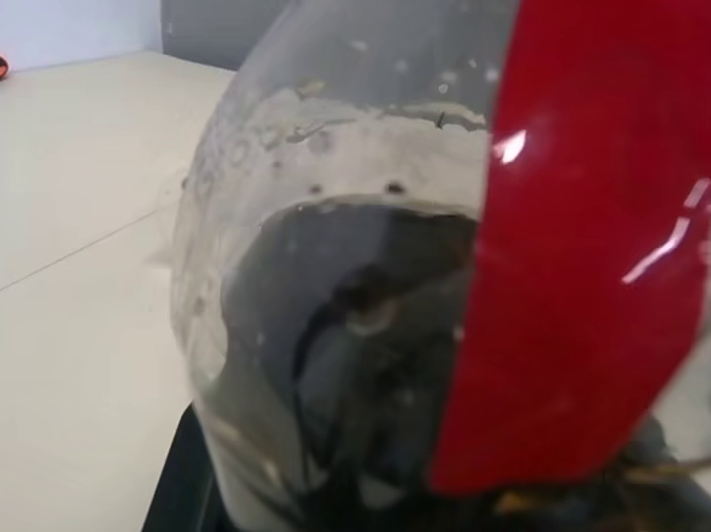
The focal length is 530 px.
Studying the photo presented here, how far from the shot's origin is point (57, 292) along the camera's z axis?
0.982ft

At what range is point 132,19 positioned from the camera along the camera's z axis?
0.779 meters

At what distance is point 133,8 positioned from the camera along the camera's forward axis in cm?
77.7

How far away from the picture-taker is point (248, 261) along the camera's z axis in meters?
0.167

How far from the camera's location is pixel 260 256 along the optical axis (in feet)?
0.530

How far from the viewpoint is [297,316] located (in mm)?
125

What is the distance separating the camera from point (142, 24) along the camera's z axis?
2.631ft
